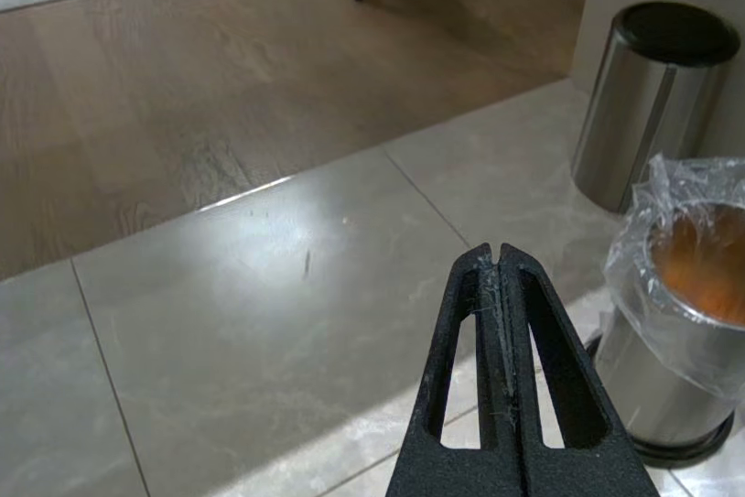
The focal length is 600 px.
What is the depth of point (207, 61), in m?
1.451
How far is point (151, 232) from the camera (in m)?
1.073
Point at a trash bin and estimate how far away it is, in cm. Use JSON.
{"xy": [674, 42], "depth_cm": 92.6}
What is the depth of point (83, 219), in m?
1.093
